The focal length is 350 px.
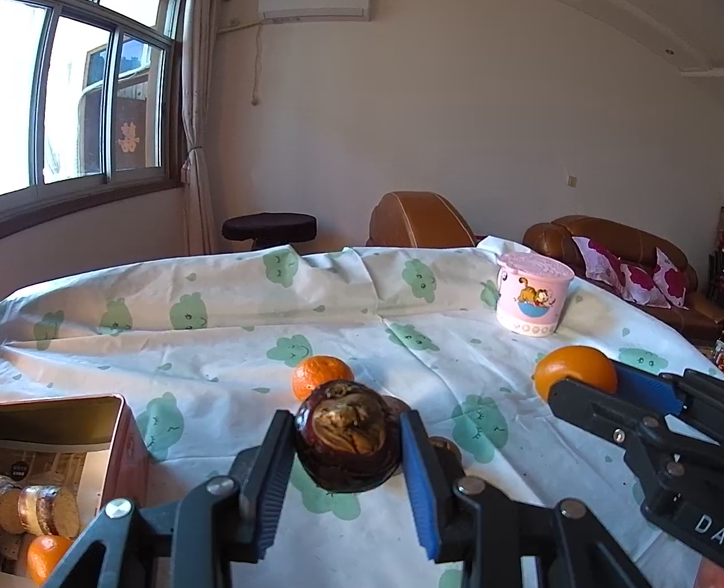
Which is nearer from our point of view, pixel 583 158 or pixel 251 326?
pixel 251 326

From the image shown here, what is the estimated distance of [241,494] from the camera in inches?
2.70

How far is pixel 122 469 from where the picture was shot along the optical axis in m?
0.131

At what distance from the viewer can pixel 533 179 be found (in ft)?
7.776

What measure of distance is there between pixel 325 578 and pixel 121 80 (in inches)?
89.01

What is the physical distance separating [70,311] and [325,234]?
7.431 ft

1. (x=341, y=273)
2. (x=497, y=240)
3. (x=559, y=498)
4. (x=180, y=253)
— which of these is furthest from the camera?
(x=180, y=253)

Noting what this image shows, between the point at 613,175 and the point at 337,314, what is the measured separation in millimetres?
3143

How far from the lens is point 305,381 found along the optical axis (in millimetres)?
237

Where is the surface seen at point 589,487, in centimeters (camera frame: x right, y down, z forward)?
(15.9, 12.5, 17.1)

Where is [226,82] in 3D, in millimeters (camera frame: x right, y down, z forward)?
(-962, -1601, 2089)

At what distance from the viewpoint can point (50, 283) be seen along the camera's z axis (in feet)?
1.053

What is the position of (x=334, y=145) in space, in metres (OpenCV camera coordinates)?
(-0.186, -1.063, 2.303)

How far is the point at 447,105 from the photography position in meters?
2.197

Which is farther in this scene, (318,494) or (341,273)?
(341,273)

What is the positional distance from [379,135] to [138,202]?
162.4 cm

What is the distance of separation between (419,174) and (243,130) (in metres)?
1.310

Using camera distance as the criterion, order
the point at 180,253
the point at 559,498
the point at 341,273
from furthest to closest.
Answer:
the point at 180,253, the point at 341,273, the point at 559,498

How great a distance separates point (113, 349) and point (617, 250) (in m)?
3.001

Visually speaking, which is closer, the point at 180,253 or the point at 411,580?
the point at 411,580

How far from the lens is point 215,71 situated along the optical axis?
6.714 feet

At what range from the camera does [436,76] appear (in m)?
2.122

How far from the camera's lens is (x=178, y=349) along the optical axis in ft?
1.003
